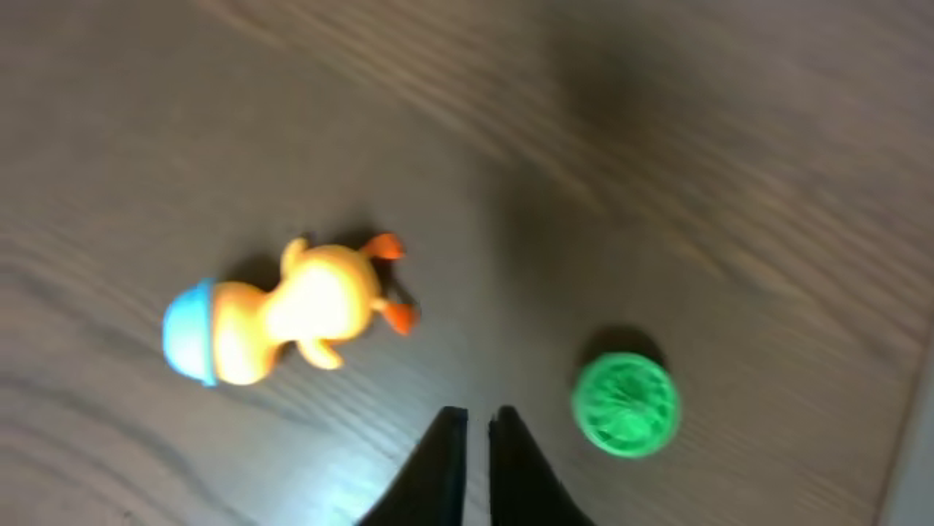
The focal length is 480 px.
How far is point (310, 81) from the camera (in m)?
0.283
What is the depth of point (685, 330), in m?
0.271
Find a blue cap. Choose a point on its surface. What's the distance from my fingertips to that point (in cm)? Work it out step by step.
Where the fingertips would meet: at (465, 431), depth: about 9.5 cm
Blue cap: at (190, 313), depth: about 22.3 cm
Ahead = object depth - fingertip depth = 22.3 - 9.5 = 12.8 cm
Right of the fingertips: about -13.2 cm
Down from the fingertips: about -1.0 cm
Straight-line distance = sqrt(ahead^2 + right^2 + down^2) = sqrt(12.8^2 + (-13.2)^2 + (-1.0)^2) = 18.4 cm
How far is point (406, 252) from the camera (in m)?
0.274
